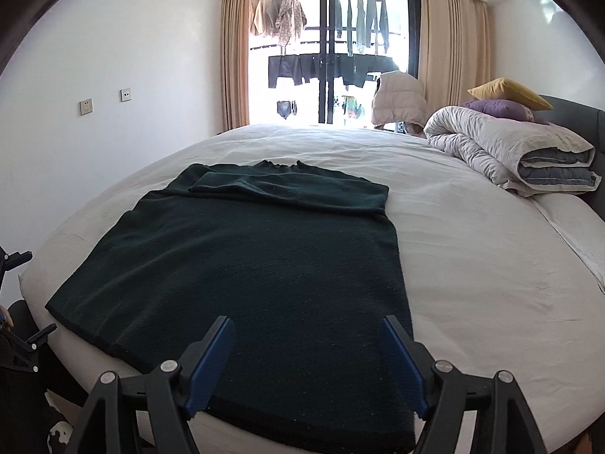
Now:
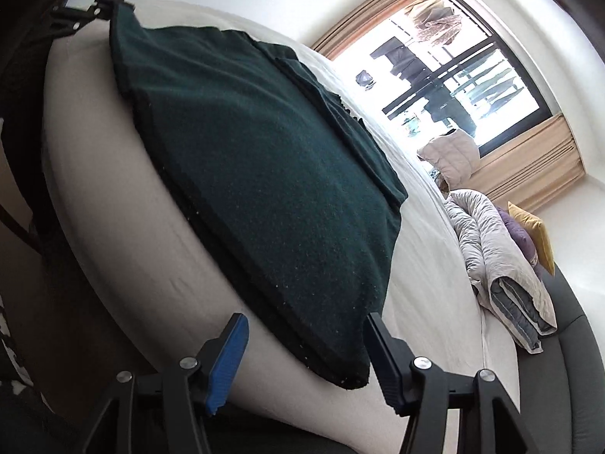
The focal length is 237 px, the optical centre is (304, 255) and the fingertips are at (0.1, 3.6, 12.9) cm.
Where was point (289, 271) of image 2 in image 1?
[300, 399]
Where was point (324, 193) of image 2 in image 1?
[297, 295]
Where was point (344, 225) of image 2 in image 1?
[333, 306]
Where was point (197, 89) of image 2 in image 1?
[146, 303]
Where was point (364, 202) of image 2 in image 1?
[344, 253]
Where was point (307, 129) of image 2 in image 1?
[250, 240]
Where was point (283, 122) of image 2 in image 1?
[224, 261]
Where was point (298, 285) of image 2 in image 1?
[314, 403]
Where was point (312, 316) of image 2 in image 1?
[341, 418]
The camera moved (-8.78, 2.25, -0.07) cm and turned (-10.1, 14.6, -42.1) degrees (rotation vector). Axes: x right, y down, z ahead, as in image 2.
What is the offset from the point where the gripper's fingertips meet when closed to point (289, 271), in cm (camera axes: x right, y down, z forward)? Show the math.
Match in image 1: (300, 399)
Lens distortion: too large to triangulate
Estimated depth: about 13.6 cm
Right of the camera = (x - centre x) * depth / focal length = (289 - 304) * 13.6 / 237 = -0.9 cm
Down from the camera = (y - centre y) * depth / focal length = (271 - 255) * 13.6 / 237 = 0.9 cm
Offset = (right, down, depth) - fingertips = (-0.9, 0.9, 13.6) - (0.1, 3.6, 12.9) = (-1.0, -2.7, 0.7) cm
If I closed now, would that point be between the fingertips? no
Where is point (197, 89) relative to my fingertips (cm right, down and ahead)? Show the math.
Match in image 1: (146, 303)
Lens distortion: too large to triangulate
Estimated depth: about 14.6 cm
Right of the camera: about -8.9 cm
Down from the camera: about -13.8 cm
Offset = (right, down, depth) - fingertips = (-8.9, -13.8, 14.6) - (0.1, 3.6, 12.9) = (-9.0, -17.4, 1.7) cm
If I closed now, would that point be between the fingertips? no
